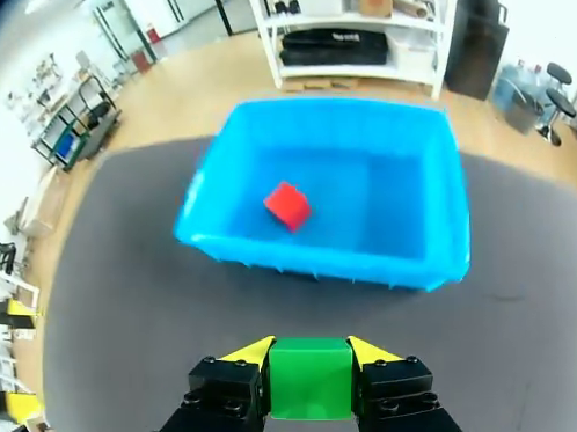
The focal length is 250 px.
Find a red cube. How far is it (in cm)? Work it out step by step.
Location: (287, 204)
Opposite edges: (274, 190), (305, 221)
Apparent size = √((305 - 274)² + (221 - 190)²) = 44 px
Actual size ≈ 4.2 cm
Depth = focal length · actual size / apparent size = 250 · 4.2 / 44 = 23.9 cm
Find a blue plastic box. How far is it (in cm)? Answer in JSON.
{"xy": [435, 224], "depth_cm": 20.5}
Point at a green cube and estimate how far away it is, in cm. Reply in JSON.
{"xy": [309, 378], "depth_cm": 8.8}
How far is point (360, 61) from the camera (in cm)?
121.1
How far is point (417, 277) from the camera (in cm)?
17.4
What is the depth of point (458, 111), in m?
1.21
